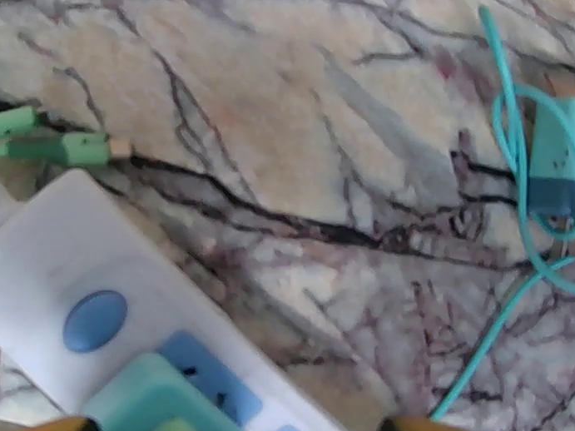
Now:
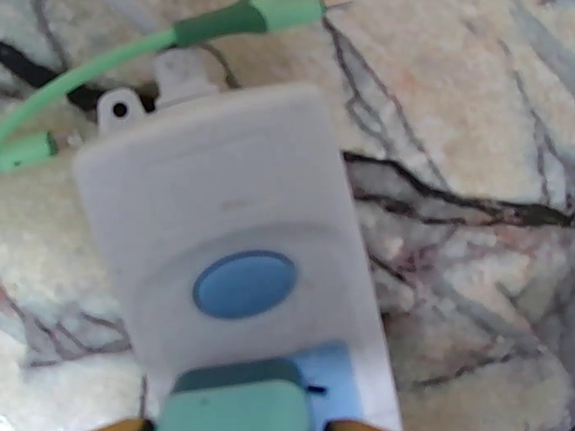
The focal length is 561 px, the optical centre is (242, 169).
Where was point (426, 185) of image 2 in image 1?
[238, 198]
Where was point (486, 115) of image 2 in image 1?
[294, 147]
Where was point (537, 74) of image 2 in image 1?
[345, 119]
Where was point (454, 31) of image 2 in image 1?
[271, 80]
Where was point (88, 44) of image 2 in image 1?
out of view
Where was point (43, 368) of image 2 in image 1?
out of view
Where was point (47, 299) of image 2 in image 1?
out of view
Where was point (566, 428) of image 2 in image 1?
out of view
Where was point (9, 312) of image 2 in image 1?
out of view
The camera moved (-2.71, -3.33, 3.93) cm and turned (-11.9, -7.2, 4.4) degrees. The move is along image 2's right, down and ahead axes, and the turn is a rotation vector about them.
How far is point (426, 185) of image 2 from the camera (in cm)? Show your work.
In image 1: (238, 198)
Lens distortion: too large to triangulate
Depth ≈ 14.0 cm
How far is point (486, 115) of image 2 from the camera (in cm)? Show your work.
In image 1: (294, 147)
Lens distortion: too large to triangulate
Depth ≈ 14.0 cm
